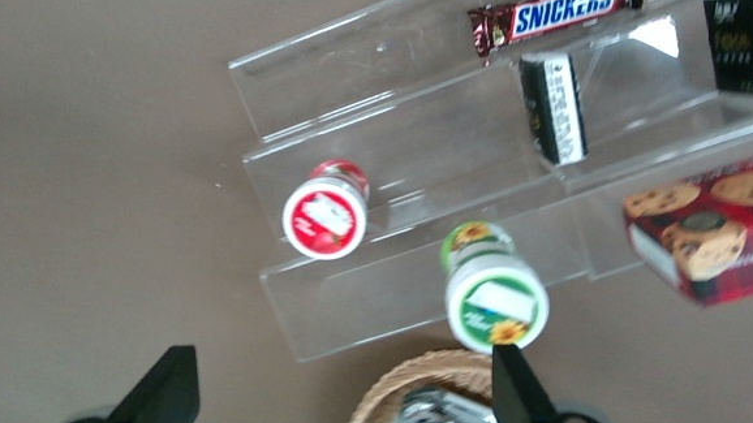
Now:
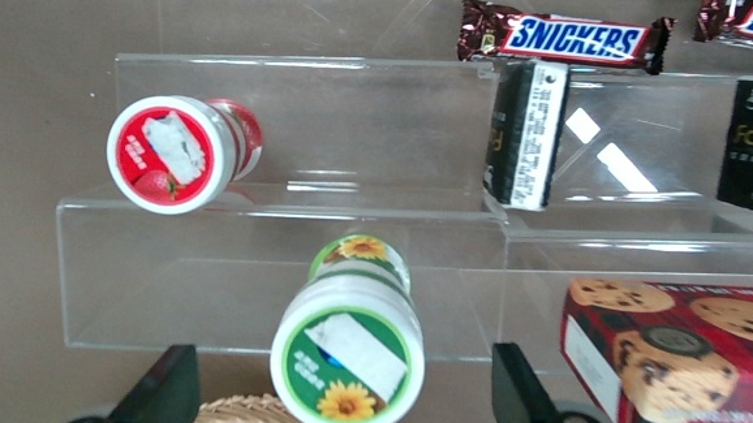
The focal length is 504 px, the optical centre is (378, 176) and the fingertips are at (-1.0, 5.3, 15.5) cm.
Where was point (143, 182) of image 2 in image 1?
[316, 243]
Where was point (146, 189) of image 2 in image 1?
[319, 247]
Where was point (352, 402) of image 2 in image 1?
[510, 330]
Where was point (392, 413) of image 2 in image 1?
[536, 328]
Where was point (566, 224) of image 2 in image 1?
[607, 159]
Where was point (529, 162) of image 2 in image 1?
[563, 129]
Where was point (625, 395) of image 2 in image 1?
[679, 267]
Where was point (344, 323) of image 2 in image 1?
[487, 287]
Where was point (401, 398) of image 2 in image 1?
[539, 318]
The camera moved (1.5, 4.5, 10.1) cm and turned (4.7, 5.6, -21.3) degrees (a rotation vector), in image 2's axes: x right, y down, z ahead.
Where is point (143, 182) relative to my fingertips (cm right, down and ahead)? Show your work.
Same point in image 1: (316, 243)
Lens distortion: small
With the camera's turn undone = (316, 243) rotated by (-4.7, -5.6, 21.3) degrees = (237, 249)
Disparity in x = 237 - 143 = 94 px
Pixels from centre = 237 - 378 = -141 px
Depth = (focal length × move right - pixels from centre × move ahead) / disparity = (504 × 1.5 - (-141) × 10.1) / 94 = (756 - (-1424.1)) / 94 = 2180.1 / 94 = 23.2 cm
Right of the camera = (x - centre x) × depth / focal length = (143 - 378) × 23.2 / 504 = -10.8 cm
Down from the camera = (y - centre y) × depth / focal length = (182 - 176) × 23.2 / 504 = 0.3 cm
From the fingertips = (right, down, depth) - fingertips = (-10.8, 0.3, 23.2) - (-1.0, 5.3, 15.5) = (-9.8, -5.0, 7.7) cm
Is that point where the fingertips would close? no
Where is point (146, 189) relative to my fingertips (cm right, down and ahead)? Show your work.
Same point in image 1: (319, 247)
Lens distortion: small
With the camera's turn undone = (319, 247) rotated by (-4.7, -5.6, 21.3) degrees = (238, 254)
Disparity in x = 238 - 146 = 92 px
Pixels from centre = 238 - 378 = -140 px
Depth = (focal length × move right - pixels from centre × move ahead) / disparity = (504 × 1.5 - (-140) × 10.1) / 92 = (756 - (-1414)) / 92 = 2170 / 92 = 23.6 cm
Right of the camera = (x - centre x) × depth / focal length = (146 - 378) × 23.6 / 504 = -10.9 cm
Down from the camera = (y - centre y) × depth / focal length = (189 - 176) × 23.6 / 504 = 0.6 cm
From the fingertips = (right, down, depth) - fingertips = (-10.9, 0.6, 23.6) - (-1.0, 5.3, 15.5) = (-9.9, -4.7, 8.1) cm
Is that point where the fingertips would close? no
